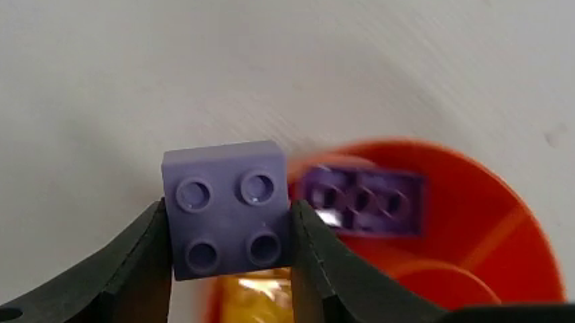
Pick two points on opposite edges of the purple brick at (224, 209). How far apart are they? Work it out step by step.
True span ≈ 3.1 cm
Endpoints: (168, 216), (289, 203)
Apparent span = √((289 - 168)² + (216 - 203)²) = 122 px
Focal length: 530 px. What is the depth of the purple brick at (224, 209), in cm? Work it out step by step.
Distance from the camera = focal length · true span / apparent span = 530 · 3.1 / 122 = 13.5 cm
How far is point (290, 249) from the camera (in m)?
0.136
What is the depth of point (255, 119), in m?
0.290
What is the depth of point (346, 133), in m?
0.299
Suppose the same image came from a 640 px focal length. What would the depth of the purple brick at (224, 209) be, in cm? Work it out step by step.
Distance from the camera = focal length · true span / apparent span = 640 · 3.1 / 122 = 16.3 cm
